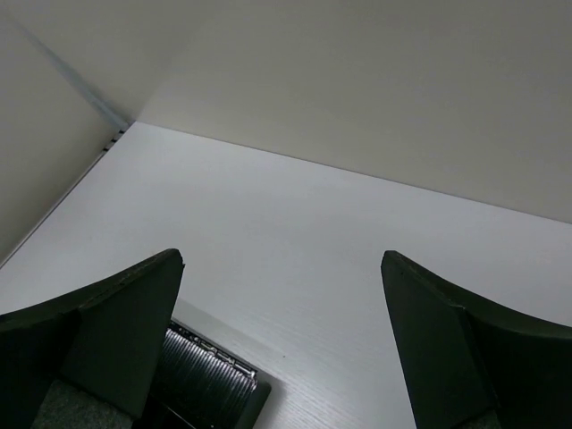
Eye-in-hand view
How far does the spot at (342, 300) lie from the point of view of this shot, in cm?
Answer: ~44.6 cm.
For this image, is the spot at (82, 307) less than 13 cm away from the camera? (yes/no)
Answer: Yes.
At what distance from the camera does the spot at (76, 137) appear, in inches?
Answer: ~31.5 in.
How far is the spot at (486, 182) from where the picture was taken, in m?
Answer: ~0.426 m.
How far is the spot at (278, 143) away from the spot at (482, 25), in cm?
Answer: ~35.8 cm.
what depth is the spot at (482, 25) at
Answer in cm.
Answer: ~28.1 cm.
